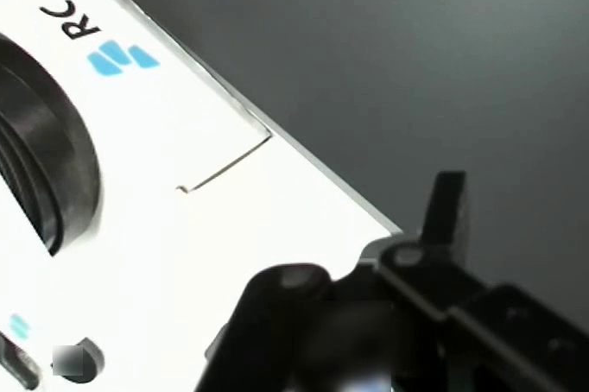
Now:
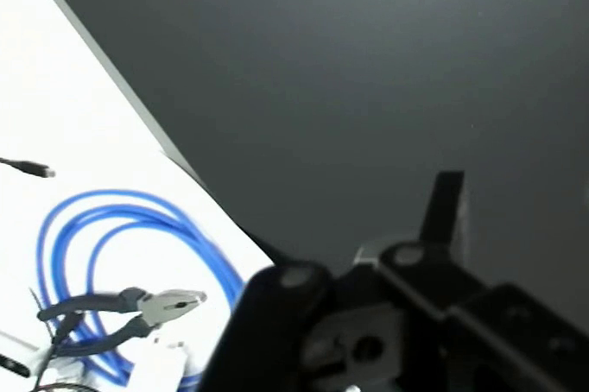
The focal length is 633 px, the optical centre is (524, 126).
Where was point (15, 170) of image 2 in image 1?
hidden
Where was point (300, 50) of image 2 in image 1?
[542, 183]
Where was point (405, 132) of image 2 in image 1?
out of view
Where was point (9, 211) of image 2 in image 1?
hidden
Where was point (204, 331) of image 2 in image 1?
out of view
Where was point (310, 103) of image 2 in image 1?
[558, 221]
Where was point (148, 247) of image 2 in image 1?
hidden
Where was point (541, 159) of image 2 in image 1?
out of view
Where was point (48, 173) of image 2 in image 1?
hidden
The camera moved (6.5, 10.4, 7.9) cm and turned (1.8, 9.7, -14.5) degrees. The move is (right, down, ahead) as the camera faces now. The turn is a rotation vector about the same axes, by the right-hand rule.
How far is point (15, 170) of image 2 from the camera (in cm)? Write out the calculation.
Same point in image 1: hidden, so can't triangulate
Depth by eye ≈ 52.2 cm
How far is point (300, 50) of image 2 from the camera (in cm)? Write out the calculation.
Same point in image 1: (542, 183)
Lens distortion: small
Without the rotation = (542, 183) rotated by (-1.8, -9.7, 14.5) degrees = (418, 193)
Shift in y = 193 - 50 = 143 px
Pixels from centre = 193 - 126 = 67 px
Depth = (focal length · move down - pixels from centre · move ahead) / shift = (633 · 10.4 - 67 · 7.9) / 143 = (6583.2 - 529.3) / 143 = 6053.9 / 143 = 42.3 cm
